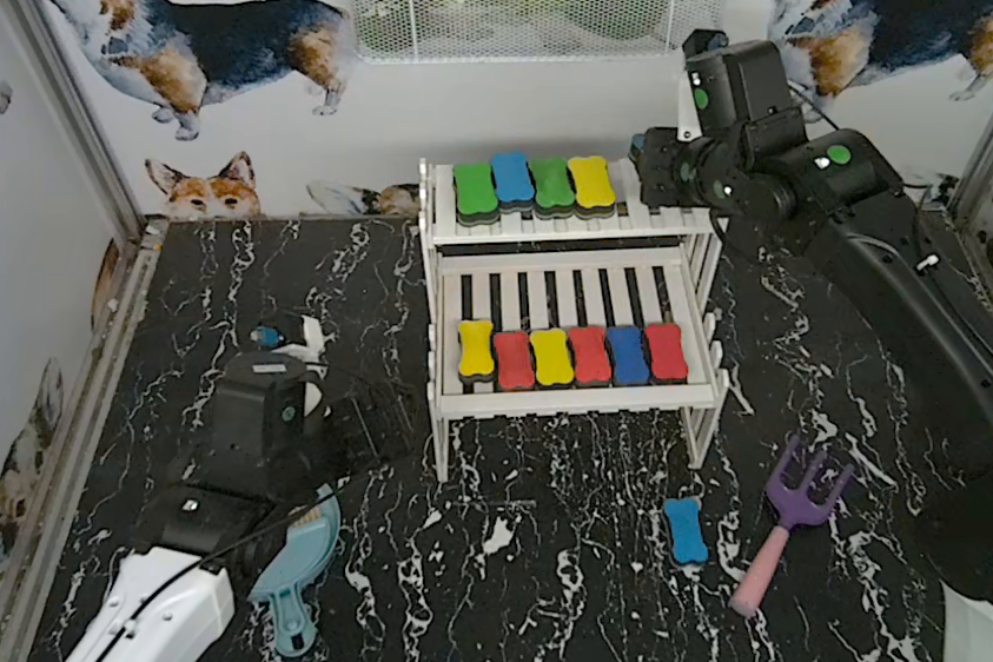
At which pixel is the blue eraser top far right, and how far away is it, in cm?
(688, 544), 91.4 cm
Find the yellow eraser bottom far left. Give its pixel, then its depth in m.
(475, 336), 0.931 m
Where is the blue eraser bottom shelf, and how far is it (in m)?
(629, 365), 0.896 m
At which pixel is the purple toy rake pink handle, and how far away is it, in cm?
(811, 500), 95.9 cm
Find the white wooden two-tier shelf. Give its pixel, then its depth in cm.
(543, 299), 97.9 cm
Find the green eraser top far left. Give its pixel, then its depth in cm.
(474, 193), 86.9 cm
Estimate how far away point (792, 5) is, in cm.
104.7
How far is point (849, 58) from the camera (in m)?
1.107
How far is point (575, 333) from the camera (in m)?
0.923
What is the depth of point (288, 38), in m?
1.061
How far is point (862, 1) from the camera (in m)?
1.048
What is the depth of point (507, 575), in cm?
91.3
